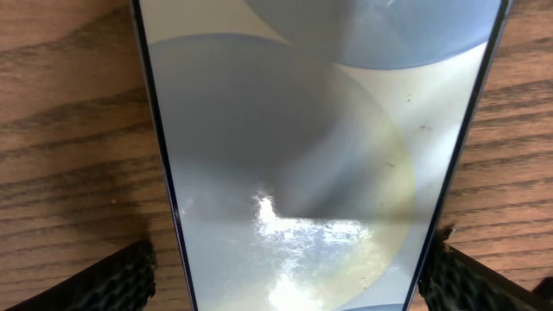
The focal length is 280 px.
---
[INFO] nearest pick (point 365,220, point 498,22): Point 498,22.
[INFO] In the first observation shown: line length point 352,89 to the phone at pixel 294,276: 62 mm.
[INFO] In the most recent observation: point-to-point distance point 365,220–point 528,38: 60 mm.
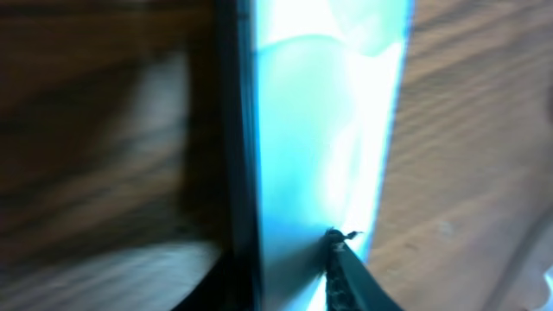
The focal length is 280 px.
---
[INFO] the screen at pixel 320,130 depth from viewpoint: 83 mm.
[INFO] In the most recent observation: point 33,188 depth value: 67 mm.
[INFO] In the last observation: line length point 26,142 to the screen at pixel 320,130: 73 mm.
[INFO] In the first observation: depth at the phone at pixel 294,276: 91 mm.
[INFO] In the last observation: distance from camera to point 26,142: 63 mm.
